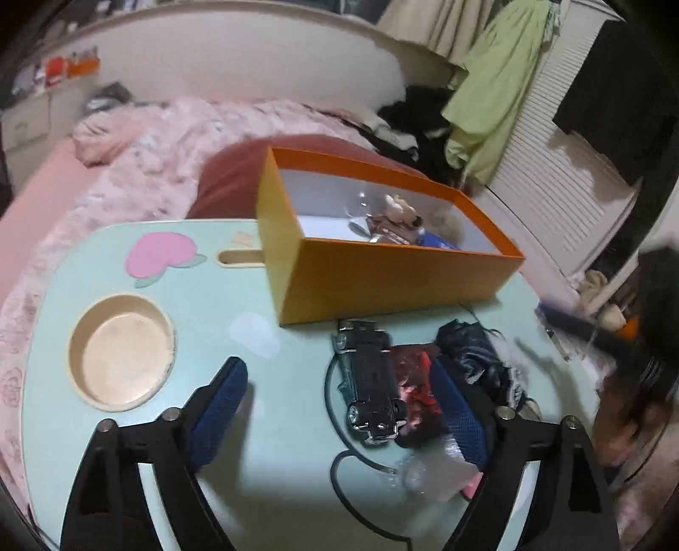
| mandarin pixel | no mandarin visible |
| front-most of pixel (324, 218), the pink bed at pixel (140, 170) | pixel (324, 218) |
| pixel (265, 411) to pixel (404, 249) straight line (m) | 0.119 |
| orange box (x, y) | (382, 275) |
